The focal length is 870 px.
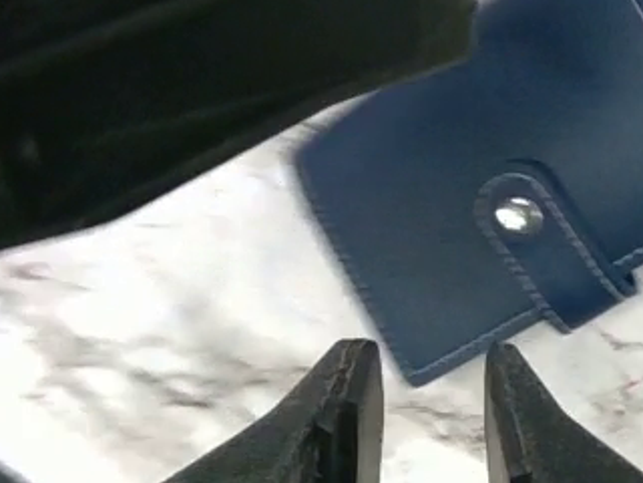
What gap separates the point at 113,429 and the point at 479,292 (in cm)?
15.3

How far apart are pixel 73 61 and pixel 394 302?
0.427 feet

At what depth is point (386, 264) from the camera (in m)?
0.231

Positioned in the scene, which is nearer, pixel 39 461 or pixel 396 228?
pixel 396 228

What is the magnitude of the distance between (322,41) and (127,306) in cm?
18.7

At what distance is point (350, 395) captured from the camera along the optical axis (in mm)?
119

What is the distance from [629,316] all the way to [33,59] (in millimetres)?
162

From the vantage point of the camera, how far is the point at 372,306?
0.235 meters

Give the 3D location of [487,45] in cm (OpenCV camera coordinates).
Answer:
(4.1, -4.8, 21.2)

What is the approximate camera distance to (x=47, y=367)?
0.323 metres

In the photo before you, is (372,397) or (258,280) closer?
(372,397)

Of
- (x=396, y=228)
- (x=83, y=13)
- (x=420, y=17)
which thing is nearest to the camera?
(x=83, y=13)

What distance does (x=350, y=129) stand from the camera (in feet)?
0.762

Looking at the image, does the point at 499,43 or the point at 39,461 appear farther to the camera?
the point at 39,461

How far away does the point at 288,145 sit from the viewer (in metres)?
0.262

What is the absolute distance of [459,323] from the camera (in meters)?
0.224

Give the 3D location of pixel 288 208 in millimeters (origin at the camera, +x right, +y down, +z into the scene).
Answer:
(-9, -10, 265)

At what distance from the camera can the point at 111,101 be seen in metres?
0.124

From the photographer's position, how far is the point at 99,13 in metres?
0.117

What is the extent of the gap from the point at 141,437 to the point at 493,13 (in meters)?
0.186

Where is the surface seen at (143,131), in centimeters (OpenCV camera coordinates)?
(-2.4, -1.5, 12.8)

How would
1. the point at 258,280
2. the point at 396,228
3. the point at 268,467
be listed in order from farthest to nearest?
the point at 258,280
the point at 396,228
the point at 268,467

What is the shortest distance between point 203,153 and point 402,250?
0.355 ft
